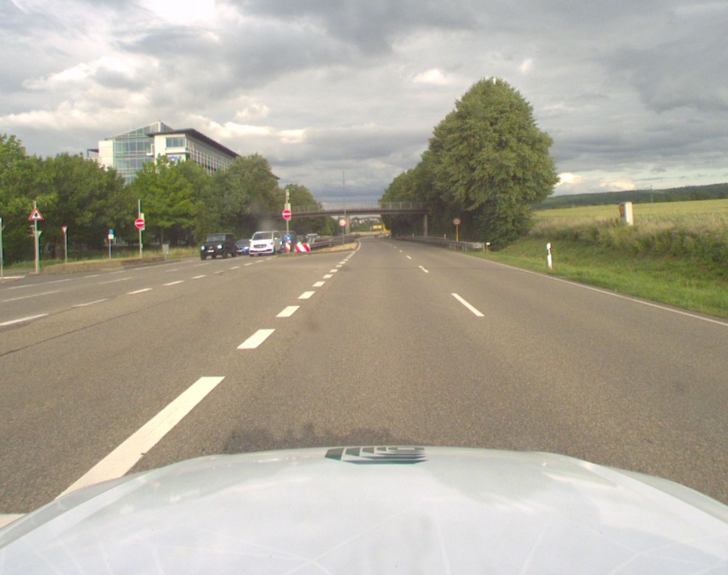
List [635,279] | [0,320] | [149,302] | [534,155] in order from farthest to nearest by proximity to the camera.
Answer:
[534,155] → [635,279] → [149,302] → [0,320]

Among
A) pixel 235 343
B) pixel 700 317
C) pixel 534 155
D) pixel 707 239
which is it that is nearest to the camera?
pixel 235 343

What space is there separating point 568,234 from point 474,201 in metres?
14.2

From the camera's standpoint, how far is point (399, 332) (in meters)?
9.28

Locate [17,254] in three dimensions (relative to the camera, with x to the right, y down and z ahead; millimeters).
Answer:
(-33699, -3274, 59282)

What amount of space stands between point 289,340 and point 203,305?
5237 millimetres

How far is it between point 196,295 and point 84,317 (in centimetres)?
381

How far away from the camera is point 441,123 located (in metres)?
52.9

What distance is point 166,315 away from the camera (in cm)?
1203

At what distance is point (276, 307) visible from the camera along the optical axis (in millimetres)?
12660

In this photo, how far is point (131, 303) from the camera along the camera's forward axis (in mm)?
14209

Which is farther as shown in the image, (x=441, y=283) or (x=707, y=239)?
(x=707, y=239)

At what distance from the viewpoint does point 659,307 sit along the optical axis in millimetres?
11717

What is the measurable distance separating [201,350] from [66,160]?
219ft

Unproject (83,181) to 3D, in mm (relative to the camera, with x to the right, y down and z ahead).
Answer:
(-25670, -9634, 55037)

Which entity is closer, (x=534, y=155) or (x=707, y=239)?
(x=707, y=239)

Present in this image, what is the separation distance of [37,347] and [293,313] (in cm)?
450

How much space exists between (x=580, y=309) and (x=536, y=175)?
115 feet

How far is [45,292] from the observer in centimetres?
2001

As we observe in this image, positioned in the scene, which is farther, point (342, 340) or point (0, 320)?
point (0, 320)

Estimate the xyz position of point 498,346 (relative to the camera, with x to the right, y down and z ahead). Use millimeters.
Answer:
(1795, 753, 8233)

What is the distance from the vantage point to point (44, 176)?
4706cm

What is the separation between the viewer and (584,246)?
30.3 meters
